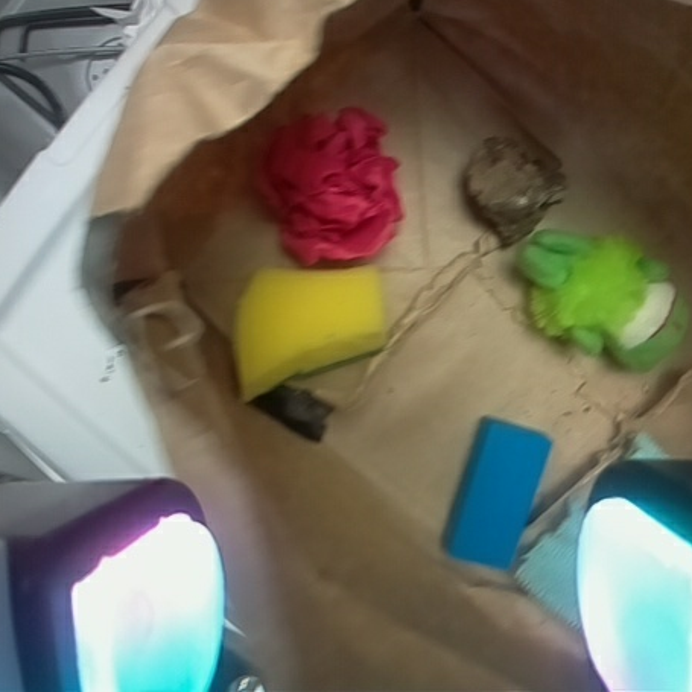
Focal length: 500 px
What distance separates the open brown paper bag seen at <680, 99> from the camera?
I'd estimate 16.1 centimeters.

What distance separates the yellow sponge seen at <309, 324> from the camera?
I'd estimate 18.1 centimeters.

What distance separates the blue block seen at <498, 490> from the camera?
I'd estimate 21.1 centimeters.

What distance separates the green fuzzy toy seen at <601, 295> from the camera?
I'd estimate 18.5 centimeters.

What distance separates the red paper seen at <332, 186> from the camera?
I'd estimate 17.7 centimeters.

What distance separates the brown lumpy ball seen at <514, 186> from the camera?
I'd estimate 18.3 centimeters.

